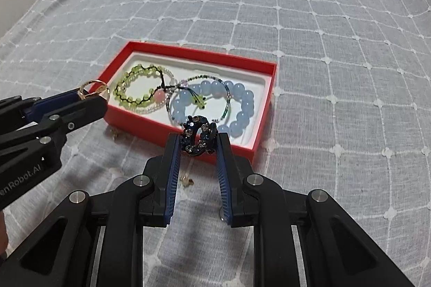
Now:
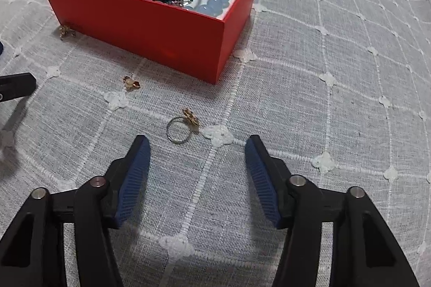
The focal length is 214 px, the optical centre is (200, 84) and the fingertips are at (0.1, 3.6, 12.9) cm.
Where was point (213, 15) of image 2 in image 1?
[244, 136]
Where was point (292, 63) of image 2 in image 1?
[307, 144]
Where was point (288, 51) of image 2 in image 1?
[304, 133]
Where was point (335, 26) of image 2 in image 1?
[344, 88]
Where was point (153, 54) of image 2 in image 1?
[200, 158]
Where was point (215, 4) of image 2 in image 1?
[243, 119]
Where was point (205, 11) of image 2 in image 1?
[237, 130]
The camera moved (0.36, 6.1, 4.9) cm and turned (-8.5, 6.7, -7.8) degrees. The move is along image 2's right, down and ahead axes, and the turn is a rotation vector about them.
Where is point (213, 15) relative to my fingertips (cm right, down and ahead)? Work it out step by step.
Match in image 1: (244, 136)
Lens distortion: small
Corrected for the turn = (244, 136) rotated by (8.5, -6.7, 7.8) degrees = (213, 106)
Parallax in y = 106 − 15 = 91 px
Pixels from centre = 106 − 84 = 22 px
Depth = (focal length × move down − pixels from centre × move ahead) / parallax = (214 × 6.1 − 22 × 4.9) / 91 = (1305.4 − 107.8) / 91 = 1197.6 / 91 = 13.2 cm
Right of the camera ≈ 0.9 cm
Down from the camera ≈ -4.4 cm
Offset = (right, down, depth) − fingertips = (0.9, -4.4, 13.2) − (0.1, 3.6, 12.9) = (0.8, -8.0, 0.3) cm
Between the fingers? no
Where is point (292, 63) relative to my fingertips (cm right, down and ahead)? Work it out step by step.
Match in image 1: (307, 144)
Lens distortion: too large to triangulate
Estimated depth ≈ 16.4 cm
Right of the camera ≈ 7.6 cm
Down from the camera ≈ -1.8 cm
Offset = (right, down, depth) − fingertips = (7.6, -1.8, 16.4) − (0.1, 3.6, 12.9) = (7.5, -5.4, 3.5) cm
Between the fingers? no
